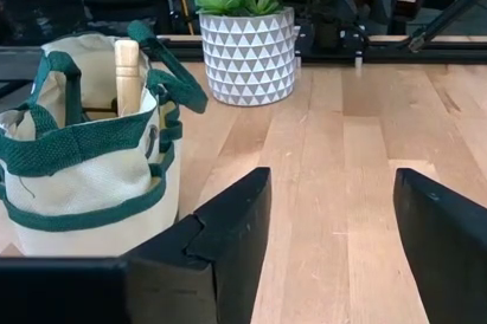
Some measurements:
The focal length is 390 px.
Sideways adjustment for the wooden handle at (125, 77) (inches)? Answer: Left 5.1 inches.
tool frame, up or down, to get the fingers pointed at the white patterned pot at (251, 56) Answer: Down.
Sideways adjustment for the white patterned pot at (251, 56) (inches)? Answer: Left 2.8 inches.
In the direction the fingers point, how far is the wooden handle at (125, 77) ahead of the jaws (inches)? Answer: 6.3 inches.
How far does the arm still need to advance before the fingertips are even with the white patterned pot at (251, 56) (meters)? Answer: 0.413 meters.
